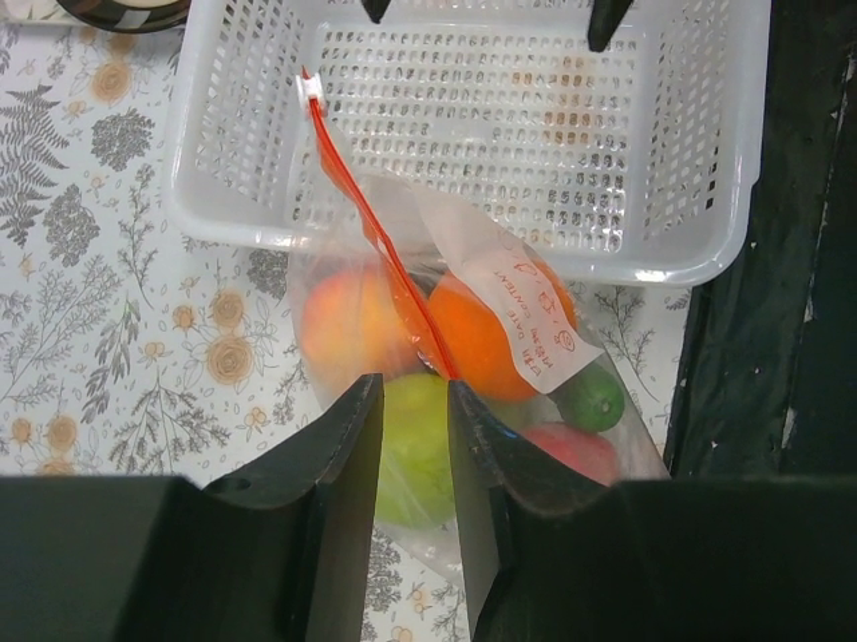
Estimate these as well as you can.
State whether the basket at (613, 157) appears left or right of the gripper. Right, as far as I can tell.
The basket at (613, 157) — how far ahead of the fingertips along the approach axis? Around 27.1 cm forward.
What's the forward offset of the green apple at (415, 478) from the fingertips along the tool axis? 1.2 cm ahead.
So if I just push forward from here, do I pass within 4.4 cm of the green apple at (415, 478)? No
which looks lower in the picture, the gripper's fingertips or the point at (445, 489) The point at (445, 489) is lower in the picture.
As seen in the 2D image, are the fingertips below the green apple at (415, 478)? No.
